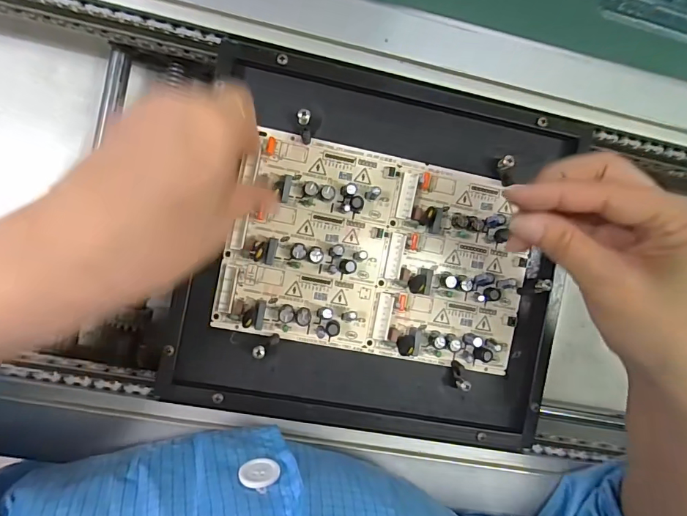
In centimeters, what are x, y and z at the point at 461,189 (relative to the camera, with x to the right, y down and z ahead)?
(8.3, -4.8, 30.9)

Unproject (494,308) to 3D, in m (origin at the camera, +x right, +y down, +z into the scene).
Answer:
(0.108, 0.036, 0.314)

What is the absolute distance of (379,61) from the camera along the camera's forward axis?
0.30 metres

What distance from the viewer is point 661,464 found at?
0.807 ft

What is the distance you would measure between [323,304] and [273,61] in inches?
6.36

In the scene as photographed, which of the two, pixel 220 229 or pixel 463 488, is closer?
pixel 220 229

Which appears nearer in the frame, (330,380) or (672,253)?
(672,253)

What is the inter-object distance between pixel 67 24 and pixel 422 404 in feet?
1.20

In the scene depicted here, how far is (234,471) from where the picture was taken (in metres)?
0.22

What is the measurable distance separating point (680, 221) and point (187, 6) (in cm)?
30.2

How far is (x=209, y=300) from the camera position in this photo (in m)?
0.29

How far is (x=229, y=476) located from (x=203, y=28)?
0.887 ft

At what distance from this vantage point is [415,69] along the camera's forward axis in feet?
0.99

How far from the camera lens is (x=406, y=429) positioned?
1.013 feet

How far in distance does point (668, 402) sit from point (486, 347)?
106 mm

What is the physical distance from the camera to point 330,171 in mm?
298

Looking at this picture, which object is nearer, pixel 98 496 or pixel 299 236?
pixel 98 496

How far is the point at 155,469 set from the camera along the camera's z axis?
21.8cm

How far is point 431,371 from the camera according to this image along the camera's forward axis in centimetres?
31.2

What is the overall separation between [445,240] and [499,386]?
0.374ft

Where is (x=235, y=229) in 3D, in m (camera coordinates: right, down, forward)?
(-0.071, -0.018, 0.288)
